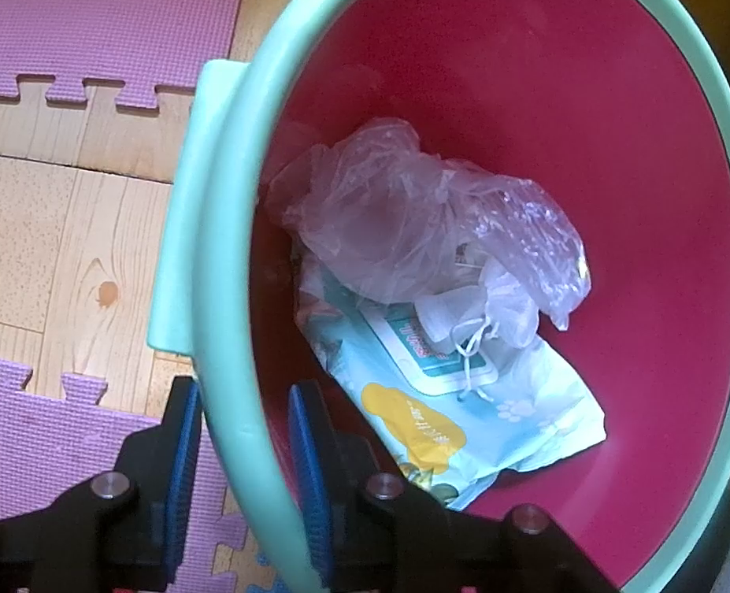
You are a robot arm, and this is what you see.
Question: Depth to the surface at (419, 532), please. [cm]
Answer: The surface at (419, 532) sits about 7.3 centimetres away.

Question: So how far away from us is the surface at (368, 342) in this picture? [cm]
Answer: About 25.5 centimetres from the camera.

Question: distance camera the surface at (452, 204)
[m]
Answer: It's roughly 0.238 metres from the lens.

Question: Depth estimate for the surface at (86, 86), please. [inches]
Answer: 11.6 inches from the camera.

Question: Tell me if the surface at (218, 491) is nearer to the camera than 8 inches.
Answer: No.

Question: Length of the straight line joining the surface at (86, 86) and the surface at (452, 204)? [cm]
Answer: Around 28.1 centimetres, point to point.

